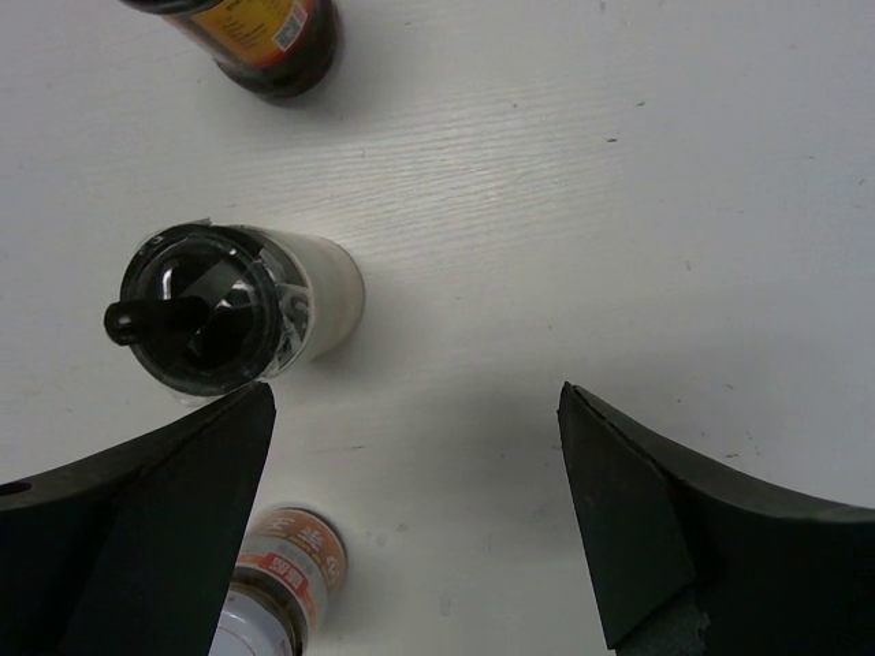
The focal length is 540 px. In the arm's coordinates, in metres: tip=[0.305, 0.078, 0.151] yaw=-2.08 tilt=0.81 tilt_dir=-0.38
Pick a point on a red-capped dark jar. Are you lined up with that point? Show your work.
Red-capped dark jar: pixel (275, 47)
Going straight down, the gripper lands at: (458, 345)
Error right in the picture: about -0.075 m
Error up in the picture: about 0.132 m
Picture right, in the arm's axes = (cos(yaw), sin(yaw)) = (cos(-2.08), sin(-2.08)) = (-0.487, -0.873)
Picture up, in the arm's axes = (-sin(yaw), cos(yaw)) = (0.873, -0.487)
Move = error right * picture right + error up * picture up = -0.075 * (-0.487, -0.873) + 0.132 * (0.873, -0.487) = (0.152, 0.001) m
Goal = tip + move = (0.305, 0.078) + (0.152, 0.001) = (0.457, 0.079) m
Length of the move = sqrt(0.152^2 + 0.001^2) = 0.152 m
Lined up (within 0.02 m)? 0.152 >= 0.02, so no
